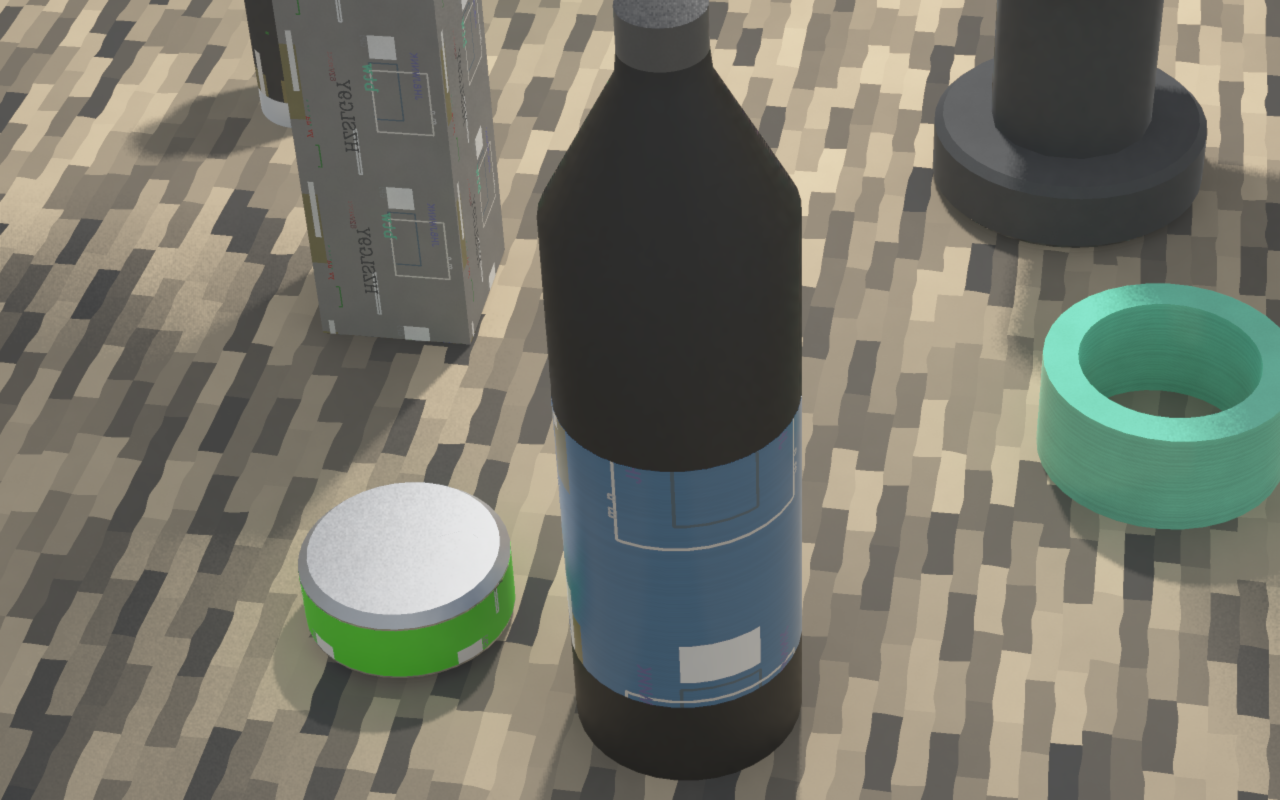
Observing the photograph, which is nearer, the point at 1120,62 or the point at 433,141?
the point at 433,141

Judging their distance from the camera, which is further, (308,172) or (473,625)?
(308,172)

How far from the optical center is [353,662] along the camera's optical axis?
3.274ft

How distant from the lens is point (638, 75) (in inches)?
31.16

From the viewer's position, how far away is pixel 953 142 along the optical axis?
1.21 m

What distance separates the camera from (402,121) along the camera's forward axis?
108.9cm

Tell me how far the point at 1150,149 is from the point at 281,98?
43.8cm

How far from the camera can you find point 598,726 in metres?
0.96

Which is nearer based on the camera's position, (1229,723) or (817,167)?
(1229,723)

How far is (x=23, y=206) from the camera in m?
1.26

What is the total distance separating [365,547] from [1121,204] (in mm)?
405

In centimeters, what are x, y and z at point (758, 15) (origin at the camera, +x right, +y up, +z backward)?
(6.4, 20.8, -137.5)

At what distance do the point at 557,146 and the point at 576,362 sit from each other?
1.500 ft

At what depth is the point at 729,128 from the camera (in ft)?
2.64

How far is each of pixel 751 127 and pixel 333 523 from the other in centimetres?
29.2

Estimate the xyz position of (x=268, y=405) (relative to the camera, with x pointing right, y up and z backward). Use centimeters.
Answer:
(-16.6, -0.2, -113.6)

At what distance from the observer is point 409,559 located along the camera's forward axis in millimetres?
1003

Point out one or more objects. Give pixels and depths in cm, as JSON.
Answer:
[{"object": "can", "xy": [407, 580], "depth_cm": 99.4}, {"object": "bottle", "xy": [677, 408], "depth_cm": 83.8}]
